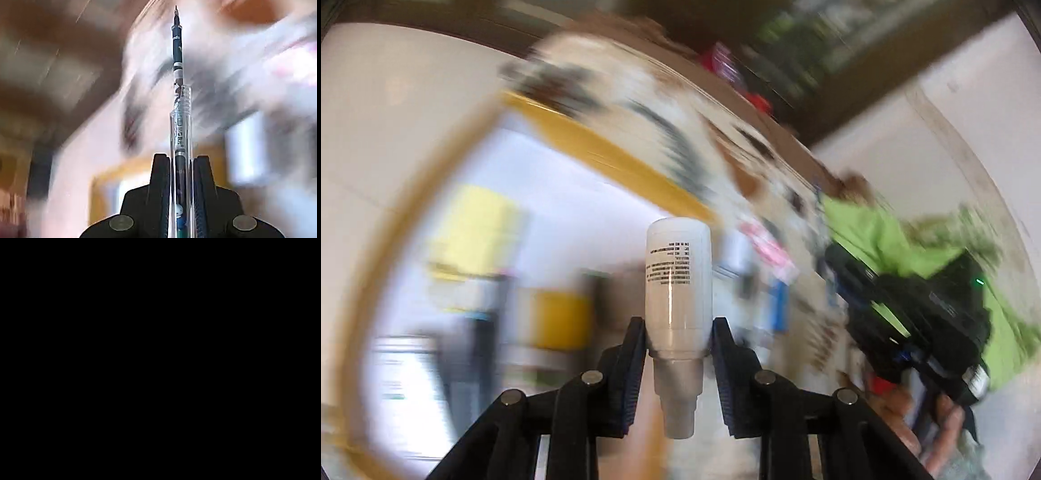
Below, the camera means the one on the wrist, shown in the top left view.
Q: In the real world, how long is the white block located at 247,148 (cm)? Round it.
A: From one end to the other, the white block located at 247,148 is roughly 5 cm.
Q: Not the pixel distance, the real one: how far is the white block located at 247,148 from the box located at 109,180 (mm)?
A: The estimated distance from the box located at 109,180 to the white block located at 247,148 is 254 mm.
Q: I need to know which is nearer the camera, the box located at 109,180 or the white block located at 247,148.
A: Comparing the box located at 109,180 with the white block located at 247,148, the nearer to the camera is the white block.
